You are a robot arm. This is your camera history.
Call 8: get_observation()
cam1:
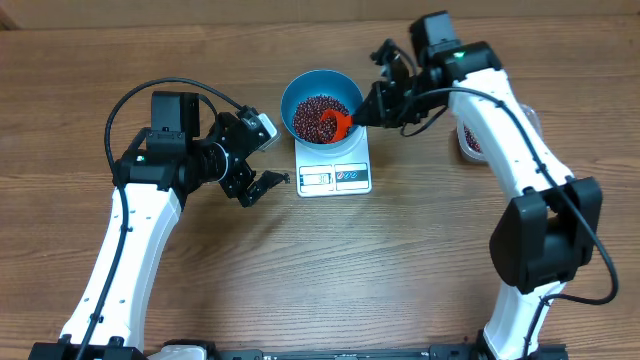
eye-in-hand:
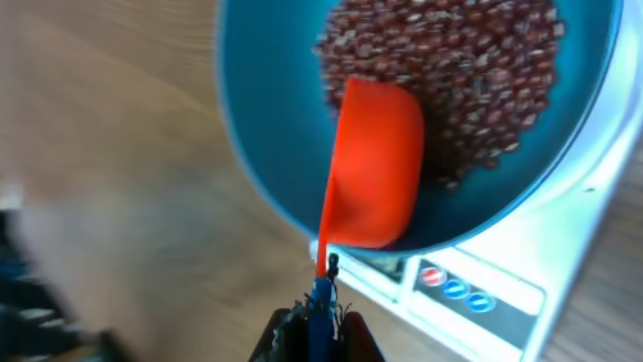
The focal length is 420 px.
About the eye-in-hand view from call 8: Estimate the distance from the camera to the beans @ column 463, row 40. The camera sees the beans @ column 463, row 40 at a depth of 0.179 metres.
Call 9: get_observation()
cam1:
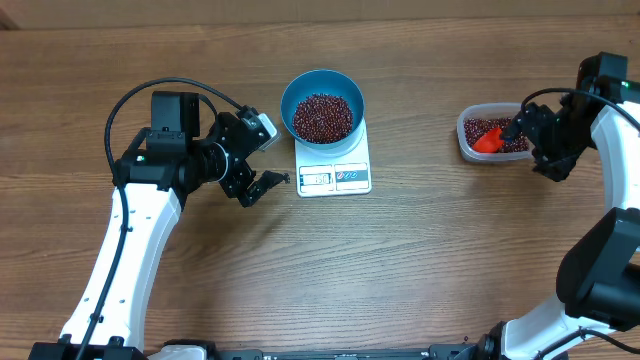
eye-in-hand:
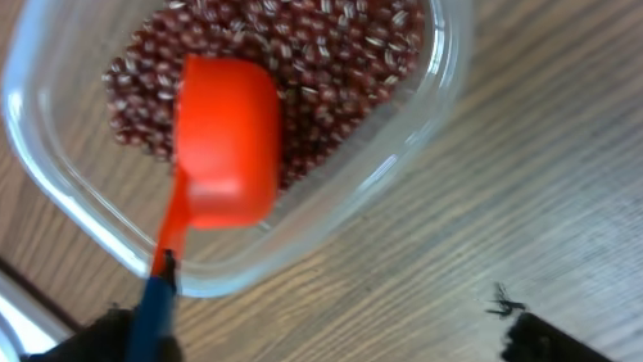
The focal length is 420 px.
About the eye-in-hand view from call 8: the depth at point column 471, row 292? The estimated depth of point column 471, row 292 from the camera is 0.222 metres.
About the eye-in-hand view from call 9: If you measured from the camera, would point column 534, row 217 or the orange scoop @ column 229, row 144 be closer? In the depth comparison of point column 534, row 217 and the orange scoop @ column 229, row 144, the closer one is the orange scoop @ column 229, row 144.
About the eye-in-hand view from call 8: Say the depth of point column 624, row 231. From the lens, point column 624, row 231 is about 0.191 metres away.
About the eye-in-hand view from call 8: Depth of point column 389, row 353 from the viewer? Point column 389, row 353 appears at a camera distance of 0.283 metres.
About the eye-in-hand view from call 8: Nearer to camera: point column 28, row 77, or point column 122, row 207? Between point column 28, row 77 and point column 122, row 207, the one that comes first in depth is point column 122, row 207.
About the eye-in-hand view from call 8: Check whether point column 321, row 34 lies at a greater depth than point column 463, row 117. yes
